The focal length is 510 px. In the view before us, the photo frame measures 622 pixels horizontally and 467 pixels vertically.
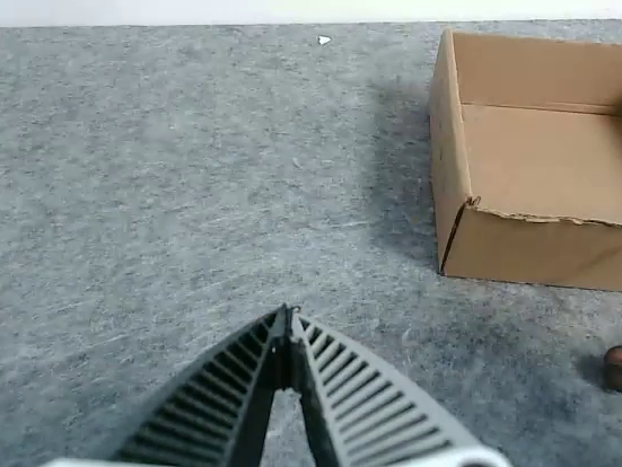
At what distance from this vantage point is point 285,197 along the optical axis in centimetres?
28.5

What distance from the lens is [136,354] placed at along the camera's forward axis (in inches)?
8.57

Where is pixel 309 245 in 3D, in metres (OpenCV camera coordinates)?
(-0.001, 0.006, 0.261)

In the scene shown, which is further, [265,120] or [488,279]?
[265,120]

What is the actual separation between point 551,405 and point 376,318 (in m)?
0.079

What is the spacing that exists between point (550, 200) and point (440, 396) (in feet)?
0.463

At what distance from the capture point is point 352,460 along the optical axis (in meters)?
0.080

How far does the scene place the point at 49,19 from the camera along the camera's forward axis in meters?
0.415

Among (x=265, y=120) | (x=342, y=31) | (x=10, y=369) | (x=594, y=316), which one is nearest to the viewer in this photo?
(x=10, y=369)

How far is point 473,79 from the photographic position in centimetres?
33.2

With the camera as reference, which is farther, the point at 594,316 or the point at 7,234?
the point at 7,234

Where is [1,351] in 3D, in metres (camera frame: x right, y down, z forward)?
(-0.131, 0.050, 0.218)

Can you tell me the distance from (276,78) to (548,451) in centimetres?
28.9

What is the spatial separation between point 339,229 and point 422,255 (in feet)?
0.149

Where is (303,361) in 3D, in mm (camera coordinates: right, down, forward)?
(-2, 29, 113)

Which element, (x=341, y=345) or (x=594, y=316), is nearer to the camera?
(x=341, y=345)

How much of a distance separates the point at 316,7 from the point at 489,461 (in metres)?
0.417

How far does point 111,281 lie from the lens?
9.59 inches

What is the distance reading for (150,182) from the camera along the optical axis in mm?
292

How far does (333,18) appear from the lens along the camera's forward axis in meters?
0.436

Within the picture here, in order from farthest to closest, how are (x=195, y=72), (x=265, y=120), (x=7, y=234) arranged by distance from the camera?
(x=195, y=72)
(x=265, y=120)
(x=7, y=234)

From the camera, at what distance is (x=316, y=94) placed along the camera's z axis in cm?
35.8

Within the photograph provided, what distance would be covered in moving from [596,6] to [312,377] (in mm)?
480
